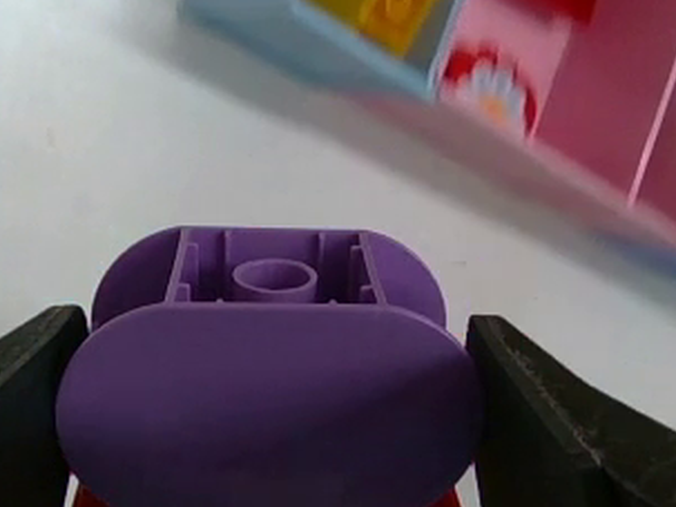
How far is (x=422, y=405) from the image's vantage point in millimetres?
119

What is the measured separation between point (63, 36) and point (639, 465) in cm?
27.8

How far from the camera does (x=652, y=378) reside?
61.3cm

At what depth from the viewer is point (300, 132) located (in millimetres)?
384

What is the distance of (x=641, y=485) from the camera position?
7.8 centimetres

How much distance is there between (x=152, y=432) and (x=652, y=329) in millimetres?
542

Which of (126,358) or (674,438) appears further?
(126,358)

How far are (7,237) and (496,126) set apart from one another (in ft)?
0.63

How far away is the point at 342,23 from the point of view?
1.053 feet

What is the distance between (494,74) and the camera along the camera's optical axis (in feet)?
1.33

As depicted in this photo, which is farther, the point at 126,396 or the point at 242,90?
the point at 242,90

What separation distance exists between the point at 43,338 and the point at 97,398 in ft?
0.06

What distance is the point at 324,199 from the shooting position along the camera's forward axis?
1.312ft

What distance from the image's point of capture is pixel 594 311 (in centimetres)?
55.4

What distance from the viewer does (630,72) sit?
1.464 ft

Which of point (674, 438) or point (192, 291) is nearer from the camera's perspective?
point (674, 438)

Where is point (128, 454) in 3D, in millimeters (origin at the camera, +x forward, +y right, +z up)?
(117, -28, -27)

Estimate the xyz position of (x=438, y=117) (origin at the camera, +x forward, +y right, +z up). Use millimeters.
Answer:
(363, 41, 56)

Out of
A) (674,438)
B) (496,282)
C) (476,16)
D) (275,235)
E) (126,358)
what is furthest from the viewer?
(496,282)

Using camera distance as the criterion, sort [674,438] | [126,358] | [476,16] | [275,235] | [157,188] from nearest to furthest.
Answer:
[674,438] → [126,358] → [275,235] → [157,188] → [476,16]

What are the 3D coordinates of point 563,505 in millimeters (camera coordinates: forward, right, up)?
(92, 23, -26)

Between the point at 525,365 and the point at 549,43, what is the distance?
388 millimetres

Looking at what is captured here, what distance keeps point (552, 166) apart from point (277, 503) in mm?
294
